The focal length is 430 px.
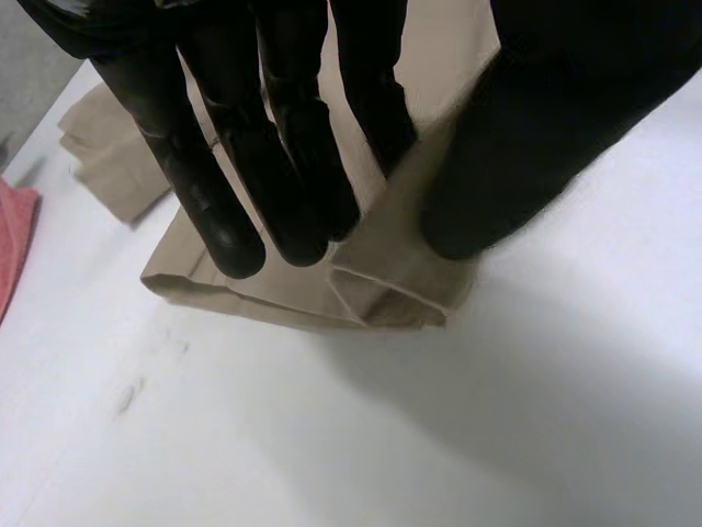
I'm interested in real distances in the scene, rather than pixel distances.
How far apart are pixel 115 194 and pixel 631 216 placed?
366 millimetres

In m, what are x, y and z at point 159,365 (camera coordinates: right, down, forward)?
(-0.120, 0.061, 0.267)

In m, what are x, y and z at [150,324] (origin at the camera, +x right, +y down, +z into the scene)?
(-0.136, 0.039, 0.289)

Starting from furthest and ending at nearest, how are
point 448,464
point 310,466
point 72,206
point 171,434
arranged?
point 72,206, point 171,434, point 310,466, point 448,464

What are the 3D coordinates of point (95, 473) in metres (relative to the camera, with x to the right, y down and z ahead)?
(-0.153, 0.123, 0.255)

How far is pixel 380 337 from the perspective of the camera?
19.7cm

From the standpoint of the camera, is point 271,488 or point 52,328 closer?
point 271,488

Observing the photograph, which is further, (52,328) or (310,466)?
(52,328)

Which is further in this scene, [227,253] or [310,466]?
[310,466]

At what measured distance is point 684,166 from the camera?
0.539 feet

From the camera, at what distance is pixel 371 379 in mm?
190

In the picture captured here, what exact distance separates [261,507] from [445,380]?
10.1cm

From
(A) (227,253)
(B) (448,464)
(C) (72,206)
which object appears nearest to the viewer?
(A) (227,253)

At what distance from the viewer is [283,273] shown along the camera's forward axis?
24.1cm

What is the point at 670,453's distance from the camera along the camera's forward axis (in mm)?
132

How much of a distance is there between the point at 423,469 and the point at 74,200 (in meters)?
0.446

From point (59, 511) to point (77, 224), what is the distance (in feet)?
0.856

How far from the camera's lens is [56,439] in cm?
28.8

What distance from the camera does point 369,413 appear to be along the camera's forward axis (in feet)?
0.603

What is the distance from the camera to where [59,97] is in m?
0.652

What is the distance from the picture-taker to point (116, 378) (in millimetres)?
284

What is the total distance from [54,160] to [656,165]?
2.021ft
